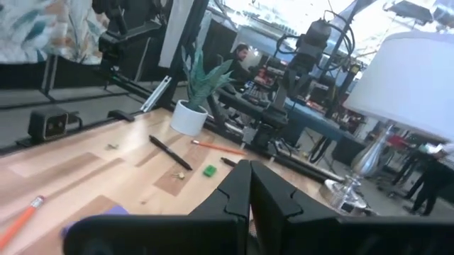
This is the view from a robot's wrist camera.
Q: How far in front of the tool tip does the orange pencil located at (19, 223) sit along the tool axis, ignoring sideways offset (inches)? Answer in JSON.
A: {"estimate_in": 4}
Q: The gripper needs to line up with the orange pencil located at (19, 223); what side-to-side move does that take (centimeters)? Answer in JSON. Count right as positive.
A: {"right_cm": -23}
